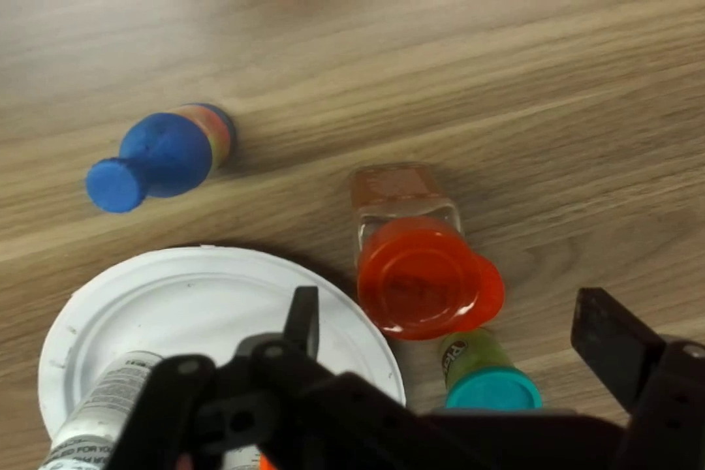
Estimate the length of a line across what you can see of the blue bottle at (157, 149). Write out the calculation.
True size ≈ 3.3 cm
Edges: (146, 116), (172, 196)
Apparent size = √((172 - 146)² + (196 - 116)²) = 84 px
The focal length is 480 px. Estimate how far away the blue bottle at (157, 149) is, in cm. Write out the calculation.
Distance from the camera = focal length × true size / apparent size = 480 × 3.3 / 84 = 18.9 cm
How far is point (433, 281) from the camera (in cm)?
16.6
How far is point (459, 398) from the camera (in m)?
0.25
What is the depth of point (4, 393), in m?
0.30
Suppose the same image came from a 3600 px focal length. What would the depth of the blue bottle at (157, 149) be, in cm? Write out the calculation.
Distance from the camera = focal length × true size / apparent size = 3600 × 3.3 / 84 = 141.4 cm
